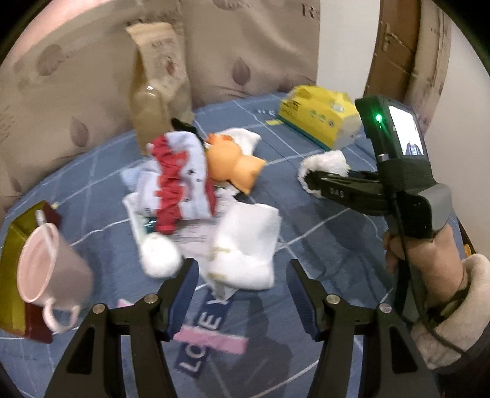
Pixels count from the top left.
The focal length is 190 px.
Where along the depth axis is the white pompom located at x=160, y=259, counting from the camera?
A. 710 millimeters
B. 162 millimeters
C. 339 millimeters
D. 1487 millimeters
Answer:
B.
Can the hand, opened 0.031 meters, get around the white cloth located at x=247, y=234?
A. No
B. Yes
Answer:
A.
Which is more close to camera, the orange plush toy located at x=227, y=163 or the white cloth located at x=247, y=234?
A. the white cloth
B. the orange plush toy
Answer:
A.
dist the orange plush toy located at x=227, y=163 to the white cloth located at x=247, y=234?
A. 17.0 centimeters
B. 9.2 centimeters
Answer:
B.
